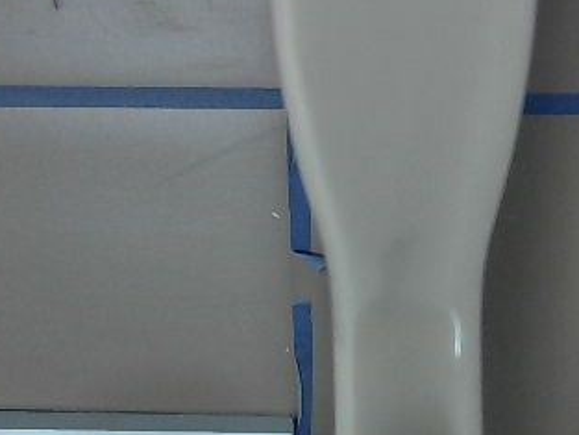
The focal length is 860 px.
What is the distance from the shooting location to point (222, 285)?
0.438 meters

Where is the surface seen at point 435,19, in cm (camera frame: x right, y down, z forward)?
(2.0, -2.7, 11.7)

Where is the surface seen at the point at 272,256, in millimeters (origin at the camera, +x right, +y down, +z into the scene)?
(-8, 19, 427)

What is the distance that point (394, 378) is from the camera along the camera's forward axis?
11.9 cm

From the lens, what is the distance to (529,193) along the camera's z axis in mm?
400

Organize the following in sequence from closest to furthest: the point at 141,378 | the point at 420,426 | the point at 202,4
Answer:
the point at 420,426, the point at 202,4, the point at 141,378

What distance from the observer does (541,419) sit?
46.9cm

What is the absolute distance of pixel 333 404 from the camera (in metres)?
0.474

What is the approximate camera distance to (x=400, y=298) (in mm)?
121

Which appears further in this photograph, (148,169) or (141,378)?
(141,378)

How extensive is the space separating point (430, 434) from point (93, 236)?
1.087 ft

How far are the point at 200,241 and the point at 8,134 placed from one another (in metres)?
0.101

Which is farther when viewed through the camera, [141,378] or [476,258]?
[141,378]

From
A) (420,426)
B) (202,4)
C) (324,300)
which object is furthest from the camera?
(324,300)

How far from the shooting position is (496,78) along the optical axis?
4.69 inches

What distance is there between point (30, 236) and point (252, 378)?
0.138 metres

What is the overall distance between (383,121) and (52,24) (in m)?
0.289

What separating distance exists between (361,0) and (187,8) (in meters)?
0.265

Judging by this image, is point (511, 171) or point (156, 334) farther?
point (156, 334)

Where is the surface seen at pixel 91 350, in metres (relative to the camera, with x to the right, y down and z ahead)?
(-0.106, 0.072, 0.464)

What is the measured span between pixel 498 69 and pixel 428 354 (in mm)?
41

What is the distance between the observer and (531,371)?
0.453m

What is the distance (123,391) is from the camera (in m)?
0.476
